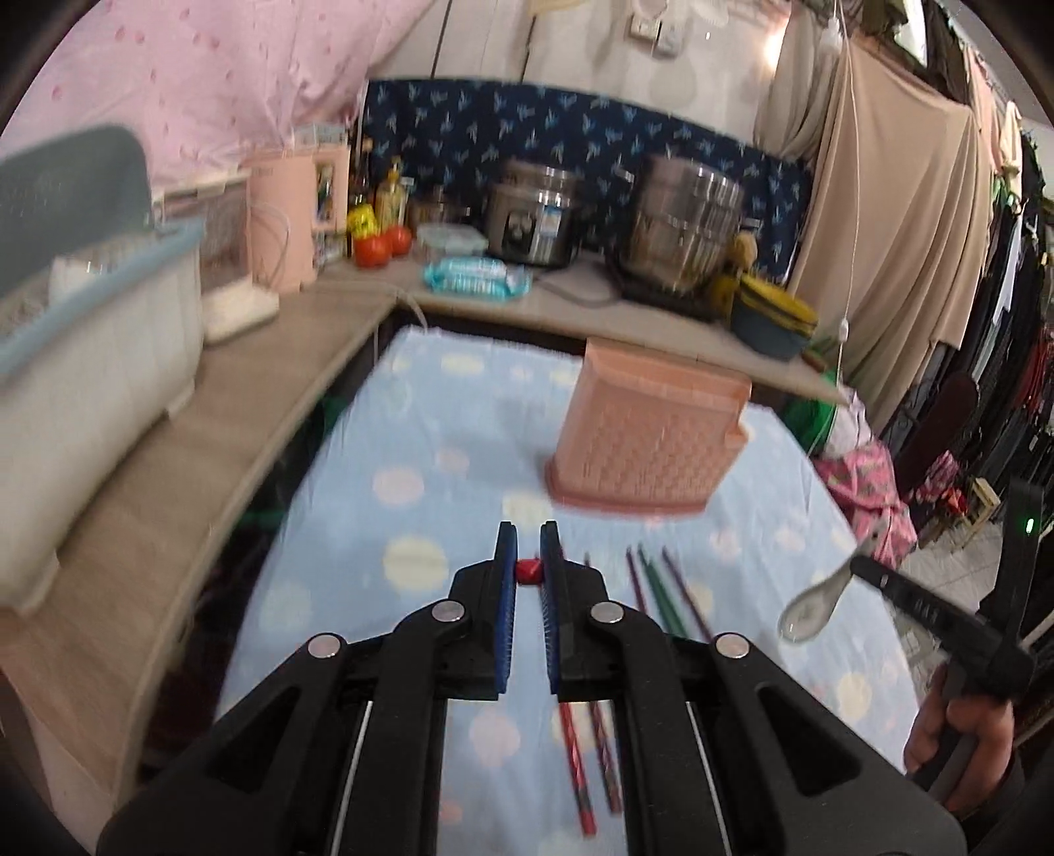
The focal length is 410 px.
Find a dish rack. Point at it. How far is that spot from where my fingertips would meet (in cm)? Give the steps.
Where the fingertips would meet: at (527, 532), depth ~ 13.1 cm
Dish rack: at (653, 435), depth ~ 34.0 cm
Forward = object depth - fingertip depth = 34.0 - 13.1 = 20.9 cm
Right of the fingertips ~ 10.8 cm
Down from the fingertips ~ -2.8 cm
Distance = sqrt(forward**2 + right**2 + down**2) = sqrt(20.9**2 + 10.8**2 + (-2.8)**2) = 23.7 cm
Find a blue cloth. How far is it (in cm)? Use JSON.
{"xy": [441, 447], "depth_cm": 41.1}
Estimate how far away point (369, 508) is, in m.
0.334
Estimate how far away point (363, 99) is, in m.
0.852
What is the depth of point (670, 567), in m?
0.352
